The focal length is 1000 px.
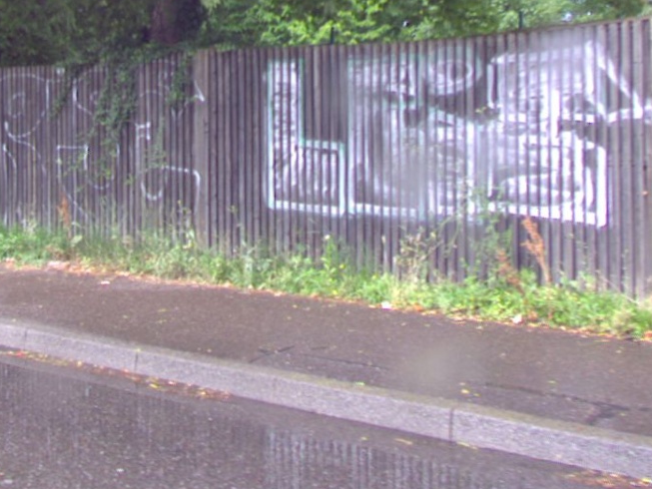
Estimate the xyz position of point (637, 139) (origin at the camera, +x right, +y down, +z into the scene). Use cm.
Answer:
(206, -72, 711)

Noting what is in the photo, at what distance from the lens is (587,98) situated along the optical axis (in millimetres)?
7258

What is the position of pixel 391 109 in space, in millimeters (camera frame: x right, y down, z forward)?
(508, -1052, 8050)

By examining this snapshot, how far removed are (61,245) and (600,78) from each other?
4939mm

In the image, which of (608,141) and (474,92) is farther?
(474,92)

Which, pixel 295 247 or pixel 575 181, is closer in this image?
pixel 575 181

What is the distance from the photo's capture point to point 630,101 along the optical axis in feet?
23.4

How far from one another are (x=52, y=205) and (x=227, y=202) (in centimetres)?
232

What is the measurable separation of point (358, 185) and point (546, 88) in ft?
5.65

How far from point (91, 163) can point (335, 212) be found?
276 centimetres

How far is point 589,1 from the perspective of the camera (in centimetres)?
724

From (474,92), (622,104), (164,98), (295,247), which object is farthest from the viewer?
(164,98)

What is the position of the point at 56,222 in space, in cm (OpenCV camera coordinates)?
(-278, -21, 1010)

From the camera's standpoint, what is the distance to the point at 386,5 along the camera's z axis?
862 cm

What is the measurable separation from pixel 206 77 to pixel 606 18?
3488mm

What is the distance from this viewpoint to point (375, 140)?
8.18 meters

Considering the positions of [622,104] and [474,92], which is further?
[474,92]

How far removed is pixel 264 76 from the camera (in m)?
8.66

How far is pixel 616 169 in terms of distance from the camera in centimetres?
723

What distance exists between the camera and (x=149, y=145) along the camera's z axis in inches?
371

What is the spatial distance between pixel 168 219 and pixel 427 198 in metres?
2.57

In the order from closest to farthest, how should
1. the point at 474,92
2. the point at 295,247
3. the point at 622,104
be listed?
the point at 622,104, the point at 474,92, the point at 295,247

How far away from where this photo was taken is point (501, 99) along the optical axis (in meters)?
7.60
